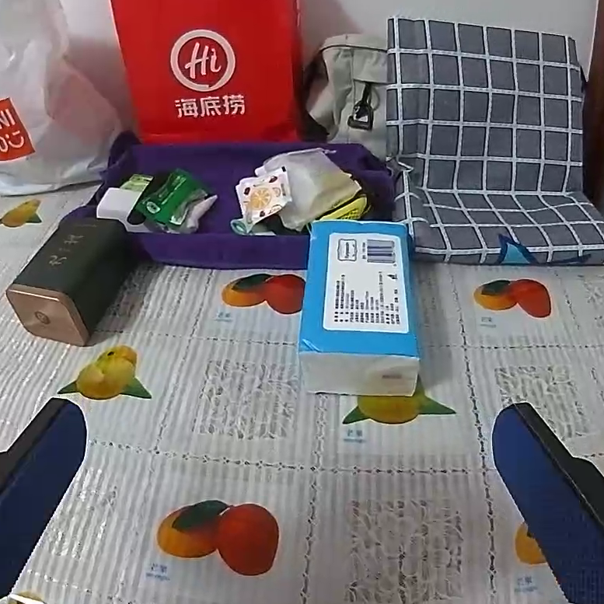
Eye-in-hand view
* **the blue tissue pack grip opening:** 9.0 cm
